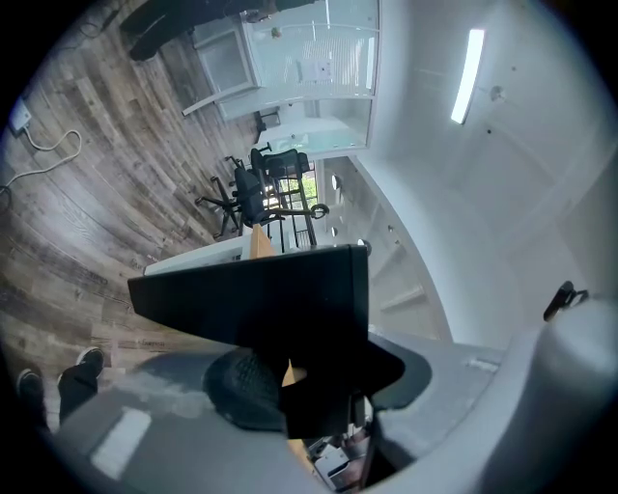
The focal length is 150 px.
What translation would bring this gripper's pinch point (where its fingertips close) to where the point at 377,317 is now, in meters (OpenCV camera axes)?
(2.753, 2.862, 5.546)

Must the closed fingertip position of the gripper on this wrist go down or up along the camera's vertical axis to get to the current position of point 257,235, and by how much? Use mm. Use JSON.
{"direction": "up", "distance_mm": 105}

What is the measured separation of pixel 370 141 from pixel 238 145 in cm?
243.4

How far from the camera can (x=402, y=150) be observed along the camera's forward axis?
2.427m

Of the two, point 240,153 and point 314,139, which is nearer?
point 240,153

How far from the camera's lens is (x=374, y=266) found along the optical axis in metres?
5.787

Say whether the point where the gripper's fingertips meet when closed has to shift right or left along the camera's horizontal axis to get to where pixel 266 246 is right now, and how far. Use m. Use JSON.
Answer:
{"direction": "left", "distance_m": 0.193}

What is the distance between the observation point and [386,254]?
4.760 metres

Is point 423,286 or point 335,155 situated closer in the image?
point 423,286

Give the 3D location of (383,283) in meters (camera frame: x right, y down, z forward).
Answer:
(2.797, 1.298, 5.348)

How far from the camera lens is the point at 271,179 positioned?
80.35 inches

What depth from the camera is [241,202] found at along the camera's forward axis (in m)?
1.189

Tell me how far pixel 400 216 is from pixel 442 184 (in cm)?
129.5

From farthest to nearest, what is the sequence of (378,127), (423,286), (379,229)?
(379,229) > (378,127) > (423,286)

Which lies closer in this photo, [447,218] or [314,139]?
[447,218]

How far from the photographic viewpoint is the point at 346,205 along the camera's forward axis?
603.2cm

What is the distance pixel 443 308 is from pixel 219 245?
194.7 cm

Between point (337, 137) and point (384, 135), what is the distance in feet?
3.172

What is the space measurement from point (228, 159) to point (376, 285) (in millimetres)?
6407

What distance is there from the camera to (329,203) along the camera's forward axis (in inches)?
238.38

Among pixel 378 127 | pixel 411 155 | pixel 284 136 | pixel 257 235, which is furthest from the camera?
pixel 284 136

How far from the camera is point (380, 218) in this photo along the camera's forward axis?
4528mm

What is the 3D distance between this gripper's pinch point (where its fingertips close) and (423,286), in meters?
1.924

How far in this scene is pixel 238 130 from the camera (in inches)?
84.85

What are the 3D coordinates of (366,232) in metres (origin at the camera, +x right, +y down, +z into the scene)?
(2.193, -0.750, 5.735)

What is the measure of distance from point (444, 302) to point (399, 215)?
1216mm

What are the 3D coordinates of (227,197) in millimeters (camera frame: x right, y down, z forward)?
(-903, -563, 1365)
